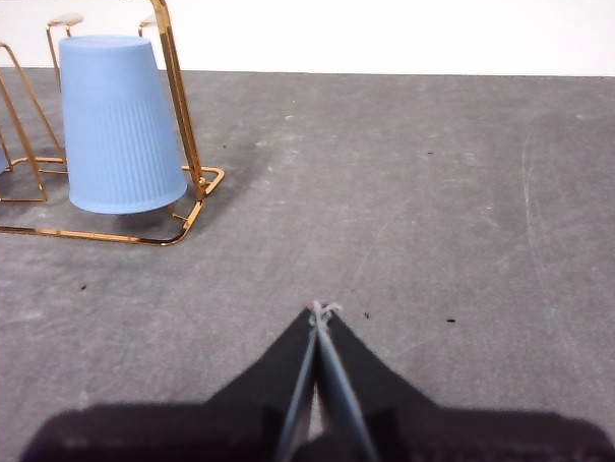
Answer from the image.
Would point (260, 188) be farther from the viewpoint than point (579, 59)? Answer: No.
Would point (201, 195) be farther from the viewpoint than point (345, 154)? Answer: No.
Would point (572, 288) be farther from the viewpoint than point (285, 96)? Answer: No.
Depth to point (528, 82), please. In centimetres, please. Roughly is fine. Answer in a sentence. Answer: Point (528, 82) sits about 65 cm away.
